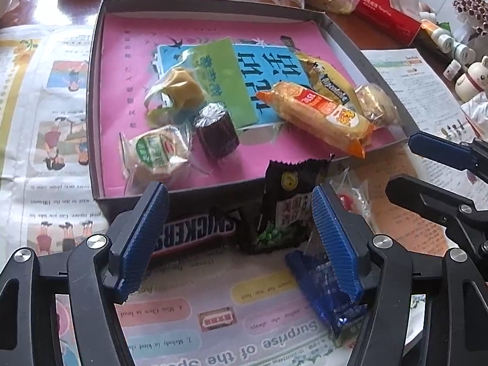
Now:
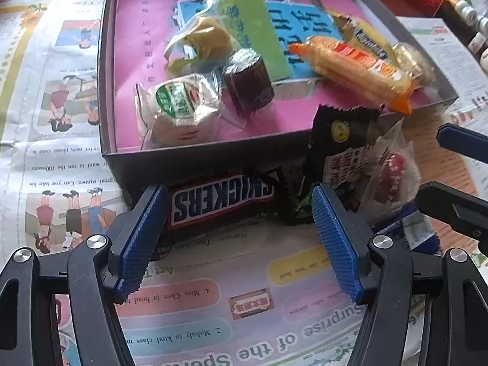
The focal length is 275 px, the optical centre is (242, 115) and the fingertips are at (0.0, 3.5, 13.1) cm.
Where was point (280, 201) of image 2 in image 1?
[241, 235]
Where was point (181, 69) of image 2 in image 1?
[159, 117]
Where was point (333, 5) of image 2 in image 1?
[305, 45]
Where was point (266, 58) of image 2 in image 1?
[233, 108]
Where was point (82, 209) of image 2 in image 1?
[76, 239]
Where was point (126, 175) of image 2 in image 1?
[113, 212]
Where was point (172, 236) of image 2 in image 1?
[152, 262]
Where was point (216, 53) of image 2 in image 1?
[189, 103]
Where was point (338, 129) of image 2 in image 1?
[288, 179]
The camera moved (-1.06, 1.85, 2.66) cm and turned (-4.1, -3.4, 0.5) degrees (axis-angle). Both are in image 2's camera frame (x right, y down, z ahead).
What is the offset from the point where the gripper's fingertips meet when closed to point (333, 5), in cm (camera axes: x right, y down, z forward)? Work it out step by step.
In image 1: (305, 45)
Lens distortion: too large to triangulate
Estimated depth ≈ 30.7 cm
Right of the camera ≈ 11.2 cm
Down from the camera ≈ -13.6 cm
Offset = (right, down, depth) − fingertips = (11.2, -13.6, 30.7) − (0.0, 3.5, 13.1) = (11.2, -17.1, 17.6) cm
If I closed now, would that point be between the fingertips? no
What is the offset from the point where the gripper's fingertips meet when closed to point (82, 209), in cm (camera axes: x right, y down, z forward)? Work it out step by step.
In image 1: (76, 239)
Lens distortion: too large to triangulate
Estimated depth ≈ 12.3 cm
Right of the camera ≈ -8.6 cm
Down from the camera ≈ 5.1 cm
Offset = (right, down, depth) − fingertips = (-8.6, 5.1, 12.3) − (0.0, 3.5, 13.1) = (-8.6, 1.6, -0.8) cm
If I closed now, would that point be between the fingertips? no
